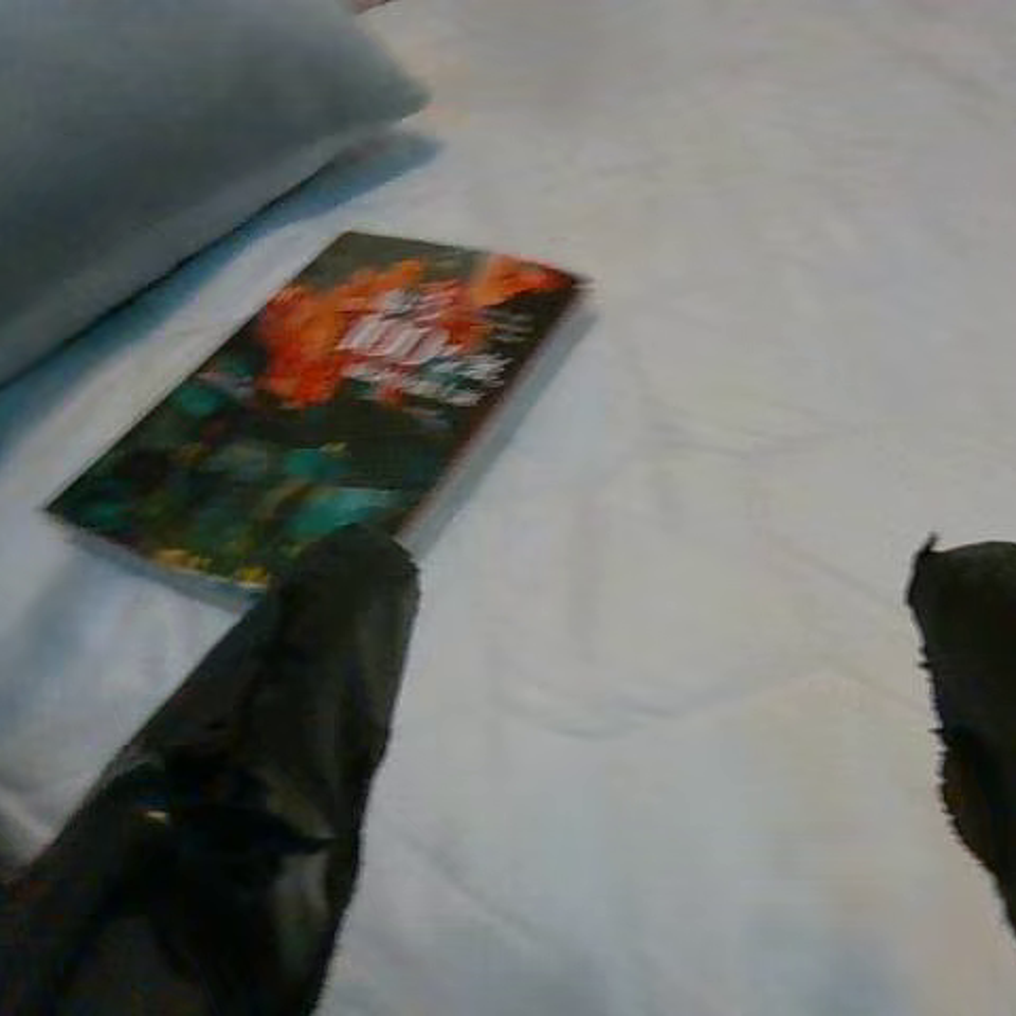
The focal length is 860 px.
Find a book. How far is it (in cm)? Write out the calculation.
Location: (318, 403)
Opposite edges: (167, 572), (507, 257)
Size in pixels = sqrt((507 - 167)**2 + (572 - 257)**2) = 463 px
Real size ~ 20.7 cm
Depth = focal length * real size / size in pixels = 860 * 20.7 / 463 = 38.4 cm
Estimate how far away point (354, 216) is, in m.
0.469
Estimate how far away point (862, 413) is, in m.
0.363
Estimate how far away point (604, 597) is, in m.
0.310
